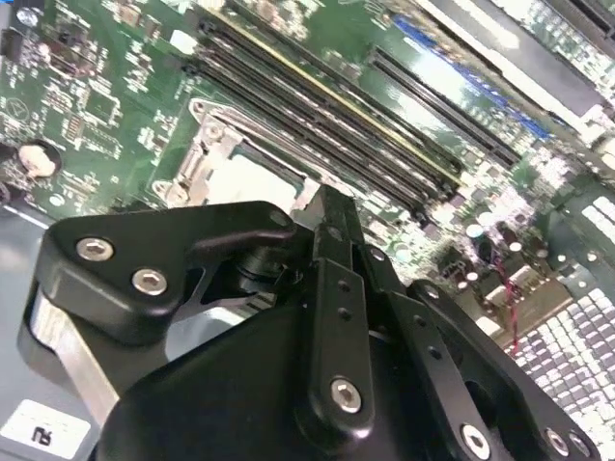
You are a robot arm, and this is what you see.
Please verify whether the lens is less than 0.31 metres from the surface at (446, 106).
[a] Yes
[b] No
a
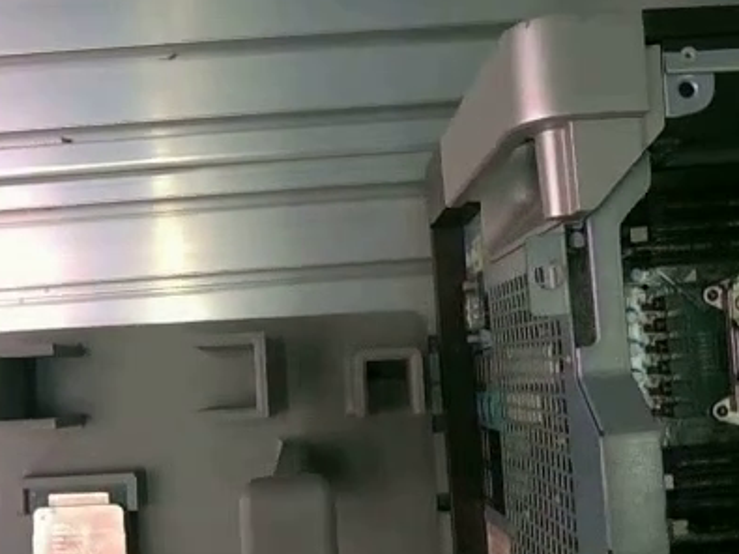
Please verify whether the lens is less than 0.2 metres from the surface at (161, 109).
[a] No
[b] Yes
a
